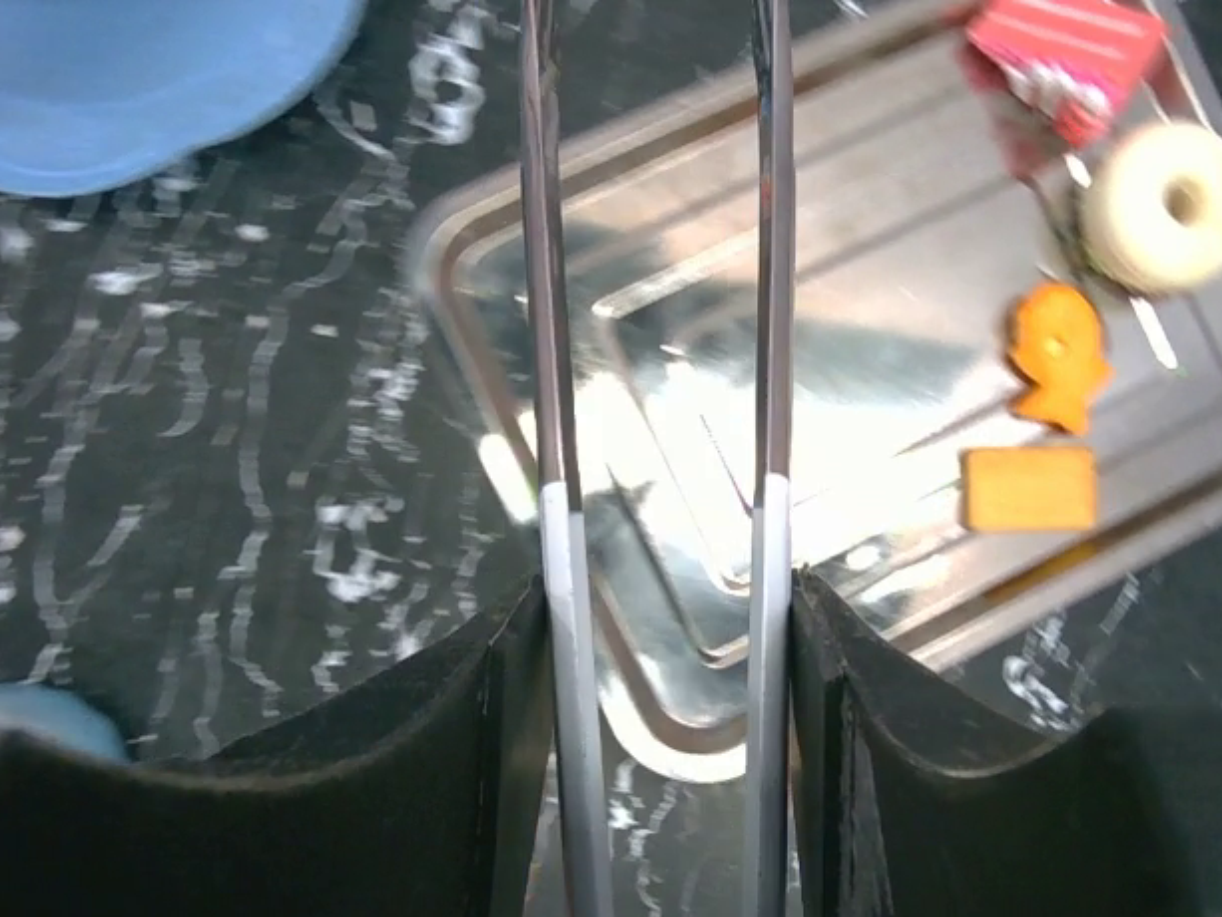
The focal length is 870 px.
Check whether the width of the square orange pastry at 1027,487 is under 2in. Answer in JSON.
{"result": true}
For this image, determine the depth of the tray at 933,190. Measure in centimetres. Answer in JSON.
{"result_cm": 36.9}
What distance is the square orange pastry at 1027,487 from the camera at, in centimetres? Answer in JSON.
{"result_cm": 36.2}
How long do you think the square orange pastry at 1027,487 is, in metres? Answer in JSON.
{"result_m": 0.056}
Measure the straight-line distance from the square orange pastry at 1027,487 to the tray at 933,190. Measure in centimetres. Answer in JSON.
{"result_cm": 13.3}
